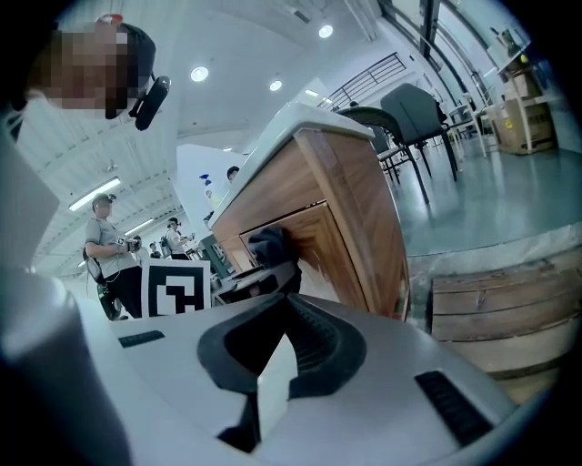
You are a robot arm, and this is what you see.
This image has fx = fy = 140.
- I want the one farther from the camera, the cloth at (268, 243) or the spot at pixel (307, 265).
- The spot at pixel (307, 265)
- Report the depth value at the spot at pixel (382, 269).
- 7.3 in
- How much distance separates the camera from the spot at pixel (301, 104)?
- 4.1 in
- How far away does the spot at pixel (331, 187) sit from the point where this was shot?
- 4.9 in
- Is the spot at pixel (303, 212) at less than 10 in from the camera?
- Yes
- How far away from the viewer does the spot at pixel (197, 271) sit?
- 4.3 in
